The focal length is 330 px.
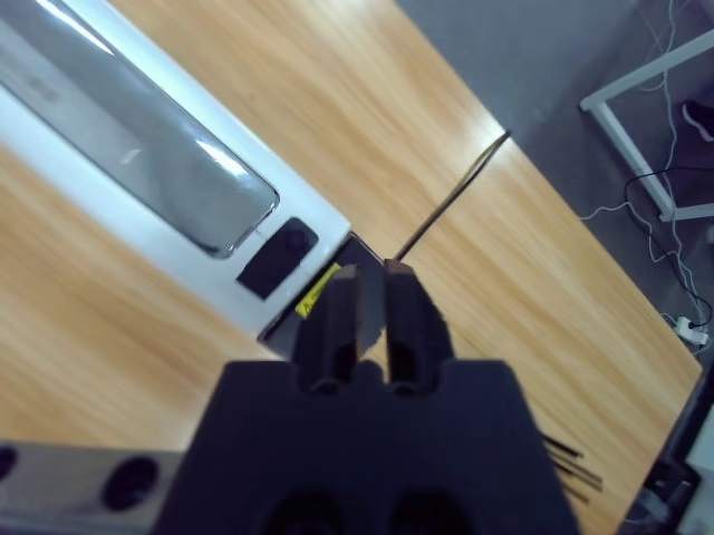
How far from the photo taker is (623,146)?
1488mm

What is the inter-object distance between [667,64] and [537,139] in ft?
1.536

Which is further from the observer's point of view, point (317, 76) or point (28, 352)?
point (317, 76)

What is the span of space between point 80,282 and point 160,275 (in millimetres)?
74

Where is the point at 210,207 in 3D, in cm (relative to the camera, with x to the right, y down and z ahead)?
(-8.1, -3.9, 17.2)

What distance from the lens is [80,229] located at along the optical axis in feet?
1.107

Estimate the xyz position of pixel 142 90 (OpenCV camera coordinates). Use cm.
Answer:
(-11.3, -9.7, 16.5)

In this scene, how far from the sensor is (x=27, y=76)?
148 millimetres

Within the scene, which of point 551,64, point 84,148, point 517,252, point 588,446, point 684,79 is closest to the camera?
point 84,148

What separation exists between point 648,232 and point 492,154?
163.3 centimetres

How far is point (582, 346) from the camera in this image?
52.5 cm

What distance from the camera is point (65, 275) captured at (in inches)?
13.14

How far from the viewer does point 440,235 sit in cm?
45.5

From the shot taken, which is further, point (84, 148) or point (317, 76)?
point (317, 76)

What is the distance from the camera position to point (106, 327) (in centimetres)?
34.5

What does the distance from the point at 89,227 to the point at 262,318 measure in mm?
285

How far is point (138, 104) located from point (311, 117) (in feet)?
0.880

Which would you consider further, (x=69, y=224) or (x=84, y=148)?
(x=69, y=224)

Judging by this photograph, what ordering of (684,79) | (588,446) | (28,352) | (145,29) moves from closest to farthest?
1. (28,352)
2. (145,29)
3. (588,446)
4. (684,79)

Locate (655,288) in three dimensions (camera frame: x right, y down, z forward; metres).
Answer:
(1.413, 0.026, 1.600)

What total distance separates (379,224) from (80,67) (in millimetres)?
316

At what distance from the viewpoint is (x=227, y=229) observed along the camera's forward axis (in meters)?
0.174

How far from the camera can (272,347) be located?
23.4 centimetres
